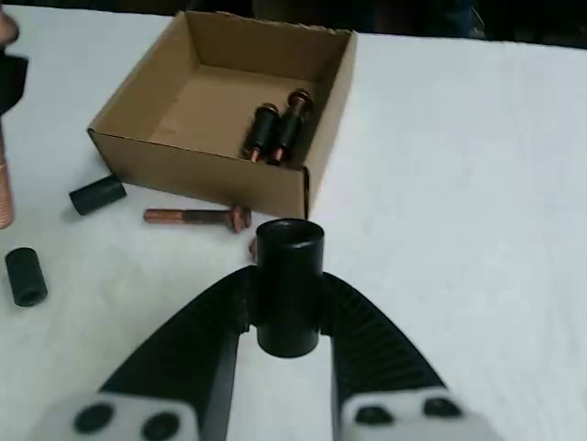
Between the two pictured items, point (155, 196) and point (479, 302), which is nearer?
point (479, 302)

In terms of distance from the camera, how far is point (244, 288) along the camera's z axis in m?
0.124

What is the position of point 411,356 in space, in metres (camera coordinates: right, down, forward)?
(0.025, 0.031, 0.095)

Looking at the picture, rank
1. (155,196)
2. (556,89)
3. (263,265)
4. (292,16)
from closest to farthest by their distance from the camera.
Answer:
(263,265) < (155,196) < (556,89) < (292,16)

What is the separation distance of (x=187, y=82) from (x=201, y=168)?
0.137 meters

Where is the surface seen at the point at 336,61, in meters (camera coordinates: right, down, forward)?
(0.028, -0.134, 0.349)

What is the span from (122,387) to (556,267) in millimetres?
266

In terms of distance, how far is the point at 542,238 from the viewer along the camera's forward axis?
0.903 ft

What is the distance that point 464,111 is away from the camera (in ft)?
1.139

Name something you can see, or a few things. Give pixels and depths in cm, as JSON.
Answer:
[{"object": "black sleeve", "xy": [289, 277], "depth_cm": 12.1}, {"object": "loose bolt", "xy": [197, 218], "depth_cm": 28.3}]

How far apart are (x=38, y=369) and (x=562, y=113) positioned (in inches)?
16.38

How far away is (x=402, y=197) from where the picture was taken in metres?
0.299

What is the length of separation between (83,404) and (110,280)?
209 mm

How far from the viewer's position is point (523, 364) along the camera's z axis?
0.229m

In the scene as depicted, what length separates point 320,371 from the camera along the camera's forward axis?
230mm

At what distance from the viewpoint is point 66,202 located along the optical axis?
30.6cm

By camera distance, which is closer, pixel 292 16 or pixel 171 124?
pixel 171 124

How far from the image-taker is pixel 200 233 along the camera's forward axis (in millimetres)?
287
